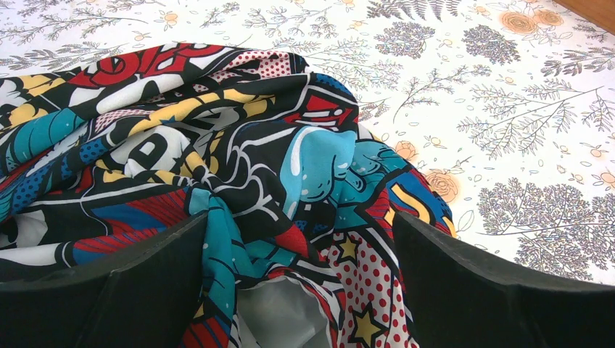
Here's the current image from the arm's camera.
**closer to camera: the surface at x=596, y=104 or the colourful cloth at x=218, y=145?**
the colourful cloth at x=218, y=145

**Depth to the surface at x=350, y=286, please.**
154 mm

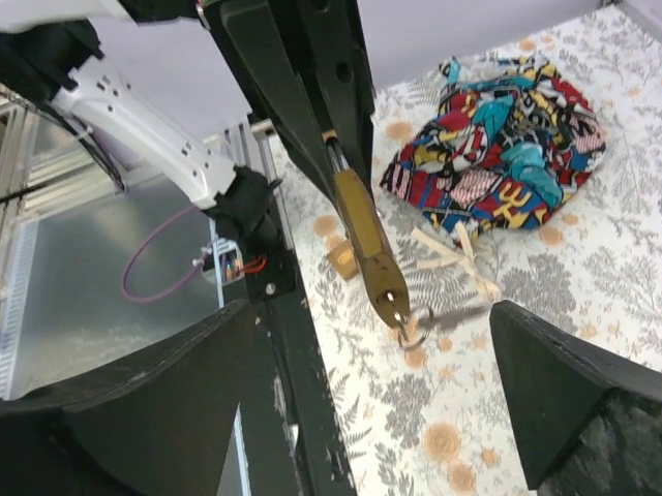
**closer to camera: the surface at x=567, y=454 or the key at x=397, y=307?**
the surface at x=567, y=454

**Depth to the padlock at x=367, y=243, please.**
178 mm

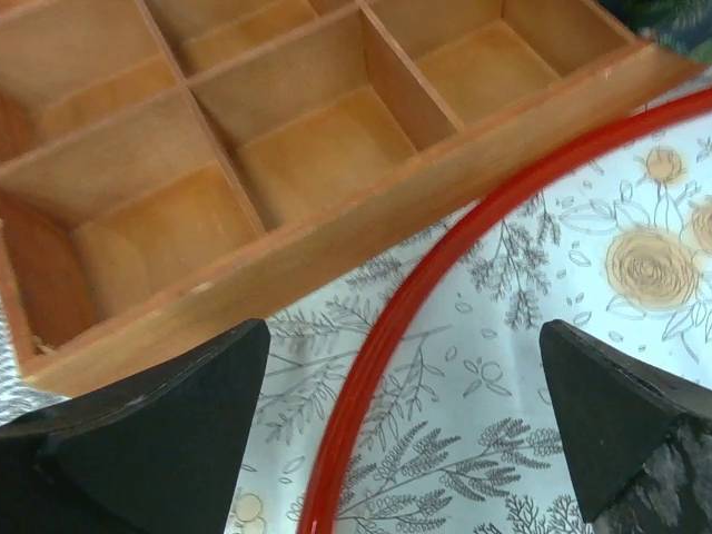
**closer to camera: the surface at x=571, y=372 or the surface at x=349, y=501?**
the surface at x=571, y=372

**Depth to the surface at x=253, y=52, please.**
209 mm

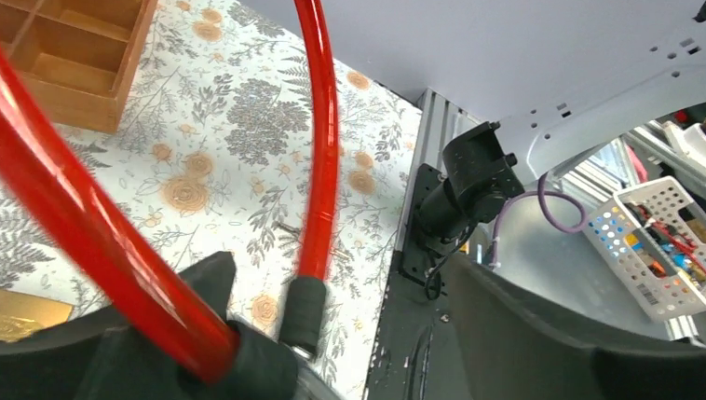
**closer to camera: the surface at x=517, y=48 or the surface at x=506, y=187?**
the surface at x=506, y=187

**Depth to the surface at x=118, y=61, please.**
429 mm

